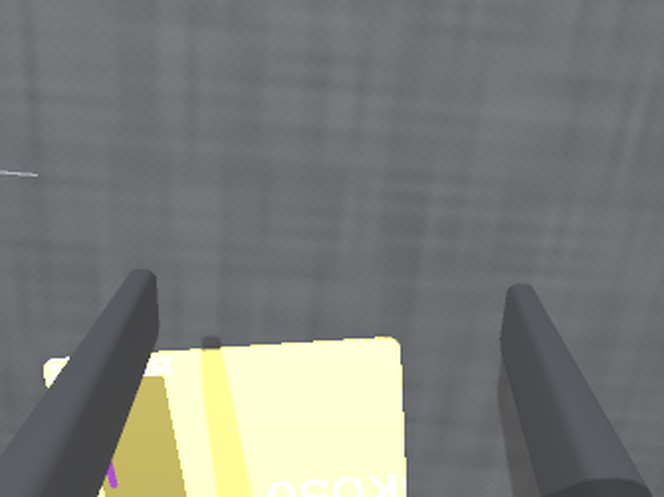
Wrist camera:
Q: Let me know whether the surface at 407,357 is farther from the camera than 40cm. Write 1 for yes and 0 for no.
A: 0
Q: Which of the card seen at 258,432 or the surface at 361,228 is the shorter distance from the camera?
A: Should be the surface at 361,228.
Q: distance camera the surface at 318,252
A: About 17.2cm.
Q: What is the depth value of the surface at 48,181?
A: I'd estimate 16.4cm.
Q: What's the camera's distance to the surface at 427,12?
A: I'd say 14.5cm.
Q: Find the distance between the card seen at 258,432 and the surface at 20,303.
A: Around 6.6cm, point to point.
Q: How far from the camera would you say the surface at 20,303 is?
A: Estimated at 18.0cm.
